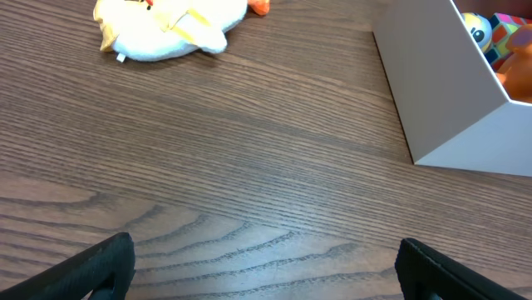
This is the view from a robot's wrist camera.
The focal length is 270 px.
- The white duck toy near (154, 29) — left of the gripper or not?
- Yep
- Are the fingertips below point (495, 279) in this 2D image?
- Nope
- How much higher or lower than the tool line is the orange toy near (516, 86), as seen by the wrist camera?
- Up 1.7 centimeters
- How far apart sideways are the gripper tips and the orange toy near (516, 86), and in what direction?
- Right 23.1 centimeters
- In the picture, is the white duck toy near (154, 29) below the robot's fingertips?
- Nope
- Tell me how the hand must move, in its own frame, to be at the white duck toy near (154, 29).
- Left 9.0 centimeters / up 6.5 centimeters / forward 16.3 centimeters
